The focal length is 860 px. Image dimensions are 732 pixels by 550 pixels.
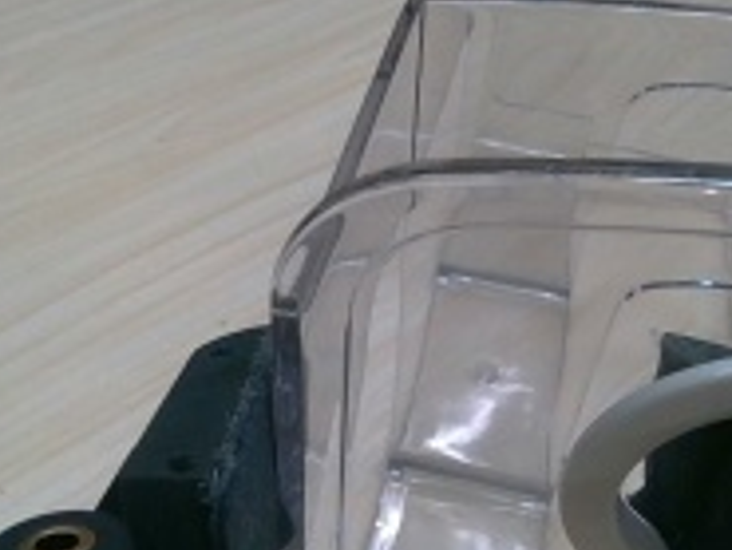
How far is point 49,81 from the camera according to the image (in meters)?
0.361

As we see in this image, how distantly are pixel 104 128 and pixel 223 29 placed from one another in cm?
9.4

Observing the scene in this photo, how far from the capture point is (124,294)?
0.880ft

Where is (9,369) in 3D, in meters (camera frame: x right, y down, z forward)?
(-0.100, 0.027, 0.243)

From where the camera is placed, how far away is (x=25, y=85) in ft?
1.176

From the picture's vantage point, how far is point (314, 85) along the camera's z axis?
1.213ft

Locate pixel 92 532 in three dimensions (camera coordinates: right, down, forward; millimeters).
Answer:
(-22, 21, 70)

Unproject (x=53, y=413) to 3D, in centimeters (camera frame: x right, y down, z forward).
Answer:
(-8.4, 3.8, 23.2)

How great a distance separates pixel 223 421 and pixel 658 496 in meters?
0.051

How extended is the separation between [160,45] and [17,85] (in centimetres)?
6.4

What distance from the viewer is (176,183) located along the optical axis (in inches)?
12.28

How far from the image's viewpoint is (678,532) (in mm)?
94

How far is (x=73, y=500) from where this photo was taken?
21.1 cm

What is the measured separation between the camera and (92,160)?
1.051 ft

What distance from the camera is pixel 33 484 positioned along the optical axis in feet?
0.702

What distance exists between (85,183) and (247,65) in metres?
0.103
